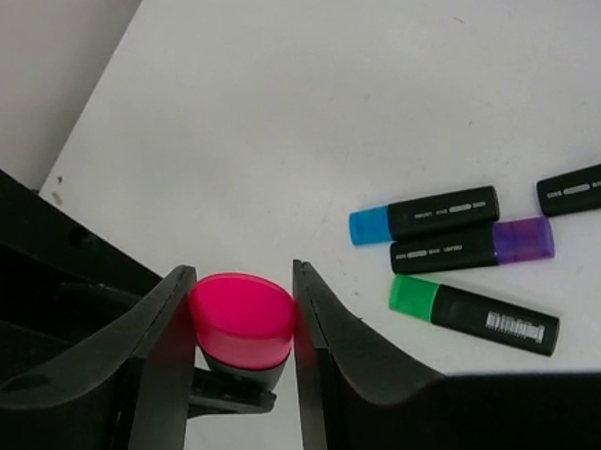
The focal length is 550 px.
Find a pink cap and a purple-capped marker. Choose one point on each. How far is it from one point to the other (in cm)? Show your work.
Pink cap: at (242, 311), depth ≈ 12.9 cm
Purple-capped marker: at (502, 242), depth ≈ 33.4 cm
Gap across the image ≈ 15.2 cm
Depth gap = 33.4 − 12.9 = 20.5 cm
Total distance = √(gap across the image² + depth gap²) = √(15.2² + 20.5²) = 25.5 cm
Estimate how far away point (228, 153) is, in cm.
52.1
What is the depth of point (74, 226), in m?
0.184
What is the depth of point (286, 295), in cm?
13.3
